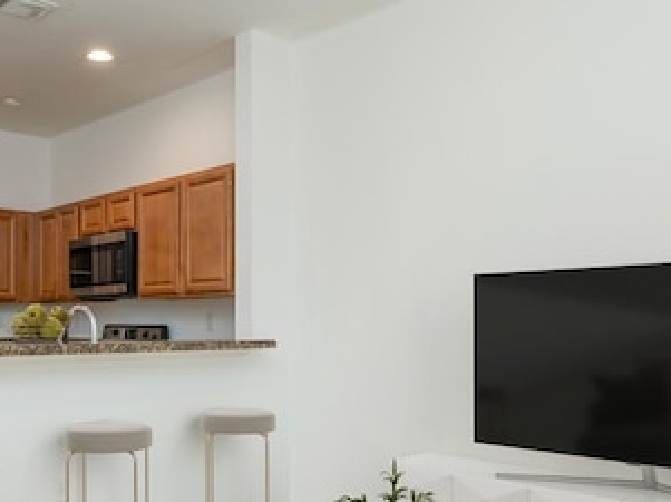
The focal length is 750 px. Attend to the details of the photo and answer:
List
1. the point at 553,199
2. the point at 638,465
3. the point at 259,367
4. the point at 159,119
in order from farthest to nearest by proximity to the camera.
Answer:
the point at 159,119 > the point at 259,367 > the point at 553,199 > the point at 638,465

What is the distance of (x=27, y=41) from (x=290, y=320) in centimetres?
220

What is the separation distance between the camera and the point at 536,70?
3.61m

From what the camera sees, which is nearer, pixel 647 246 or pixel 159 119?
pixel 647 246

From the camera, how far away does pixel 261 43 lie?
4373 millimetres

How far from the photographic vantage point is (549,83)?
3.57 meters

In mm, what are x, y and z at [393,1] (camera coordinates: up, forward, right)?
(1265, 4085, 266)

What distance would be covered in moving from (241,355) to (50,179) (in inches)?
131

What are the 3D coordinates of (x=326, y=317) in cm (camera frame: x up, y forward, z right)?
(-39, 429, -6)

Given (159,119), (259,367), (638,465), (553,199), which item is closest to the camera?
(638,465)

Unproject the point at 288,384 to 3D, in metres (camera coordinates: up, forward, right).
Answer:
(-0.78, 4.33, -0.28)

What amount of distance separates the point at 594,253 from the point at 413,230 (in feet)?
2.93

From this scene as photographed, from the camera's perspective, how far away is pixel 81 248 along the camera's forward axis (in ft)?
17.8

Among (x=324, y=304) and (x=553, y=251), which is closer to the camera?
(x=553, y=251)

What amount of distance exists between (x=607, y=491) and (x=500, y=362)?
651 millimetres

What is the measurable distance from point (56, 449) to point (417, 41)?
8.82ft

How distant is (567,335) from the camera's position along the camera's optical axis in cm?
314

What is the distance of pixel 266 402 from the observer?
13.8ft

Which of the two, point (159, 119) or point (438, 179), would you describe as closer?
point (438, 179)

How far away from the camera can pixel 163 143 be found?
5.40m

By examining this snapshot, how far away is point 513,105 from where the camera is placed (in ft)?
12.0

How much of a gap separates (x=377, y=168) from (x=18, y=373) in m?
2.13

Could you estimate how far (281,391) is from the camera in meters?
4.29
